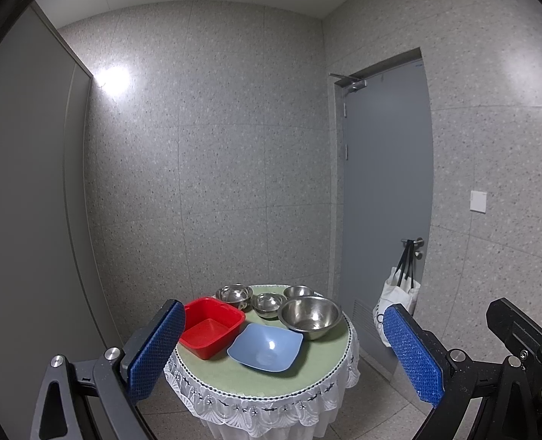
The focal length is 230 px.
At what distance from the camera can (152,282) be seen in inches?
58.98

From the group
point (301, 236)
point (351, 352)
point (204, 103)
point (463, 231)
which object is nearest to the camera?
point (351, 352)

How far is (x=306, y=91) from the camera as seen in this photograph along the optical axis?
169.3cm

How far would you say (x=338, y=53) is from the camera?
1495mm

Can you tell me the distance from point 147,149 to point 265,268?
1230 millimetres

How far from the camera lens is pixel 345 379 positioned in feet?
1.874

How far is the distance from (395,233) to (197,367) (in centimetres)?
135.6

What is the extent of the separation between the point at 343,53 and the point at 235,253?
1.763 m

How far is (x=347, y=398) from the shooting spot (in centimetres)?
123.3

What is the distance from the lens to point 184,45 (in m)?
1.263

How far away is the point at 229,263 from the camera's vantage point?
5.575 ft

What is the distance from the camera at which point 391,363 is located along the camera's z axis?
4.580 feet

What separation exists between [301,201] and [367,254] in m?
0.655

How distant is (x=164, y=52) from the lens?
1.221 metres

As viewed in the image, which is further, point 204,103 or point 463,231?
point 204,103

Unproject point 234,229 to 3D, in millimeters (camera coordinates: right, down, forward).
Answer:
(-261, 70, 1672)

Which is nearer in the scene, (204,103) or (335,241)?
(204,103)

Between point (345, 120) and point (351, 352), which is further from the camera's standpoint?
point (345, 120)

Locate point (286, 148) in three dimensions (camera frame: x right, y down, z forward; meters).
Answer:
(0.109, -0.537, 1.720)

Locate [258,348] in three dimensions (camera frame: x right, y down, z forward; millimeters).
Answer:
(-41, 388, 642)

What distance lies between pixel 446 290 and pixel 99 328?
83.91 inches

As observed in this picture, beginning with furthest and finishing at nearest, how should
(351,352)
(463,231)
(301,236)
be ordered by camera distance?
1. (301,236)
2. (463,231)
3. (351,352)

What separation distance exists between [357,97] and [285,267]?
1.471 metres
